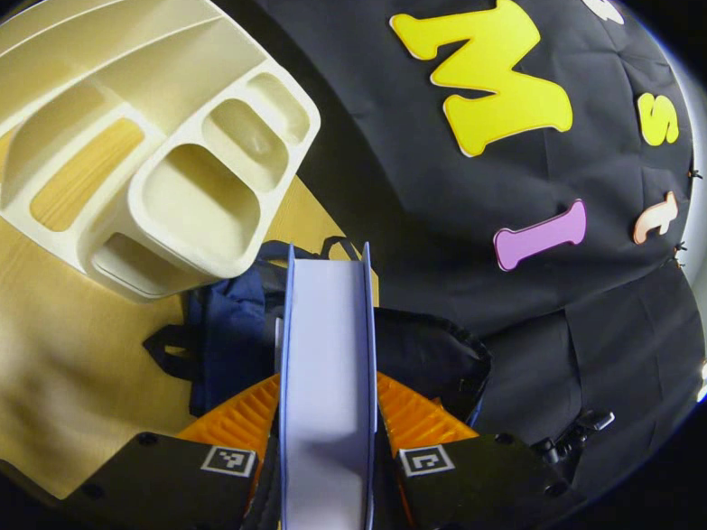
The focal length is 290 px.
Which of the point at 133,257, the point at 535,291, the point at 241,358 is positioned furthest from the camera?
the point at 535,291

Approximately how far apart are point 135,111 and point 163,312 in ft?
0.895

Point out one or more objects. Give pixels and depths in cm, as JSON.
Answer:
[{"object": "schoolbag", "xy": [236, 325], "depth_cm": 28.4}, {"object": "book", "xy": [327, 399], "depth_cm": 9.7}]

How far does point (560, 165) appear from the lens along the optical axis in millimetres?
480

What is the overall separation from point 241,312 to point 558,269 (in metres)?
0.786

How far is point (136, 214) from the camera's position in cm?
11.7

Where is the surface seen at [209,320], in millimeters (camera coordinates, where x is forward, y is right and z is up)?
(256, -142, -65)

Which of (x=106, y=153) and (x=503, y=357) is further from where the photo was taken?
(x=503, y=357)

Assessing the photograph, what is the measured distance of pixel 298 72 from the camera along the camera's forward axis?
36.8 cm

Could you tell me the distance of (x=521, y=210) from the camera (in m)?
0.571

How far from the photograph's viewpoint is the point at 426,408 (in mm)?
100

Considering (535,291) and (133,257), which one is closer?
(133,257)

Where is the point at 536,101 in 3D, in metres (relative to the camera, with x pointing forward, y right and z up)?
(0.377, 0.367, 0.348)

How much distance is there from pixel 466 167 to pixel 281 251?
0.406m

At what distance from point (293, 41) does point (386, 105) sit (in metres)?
0.208

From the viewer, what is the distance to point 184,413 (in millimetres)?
208

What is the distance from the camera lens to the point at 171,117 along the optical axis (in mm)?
239

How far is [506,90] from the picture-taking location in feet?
1.232
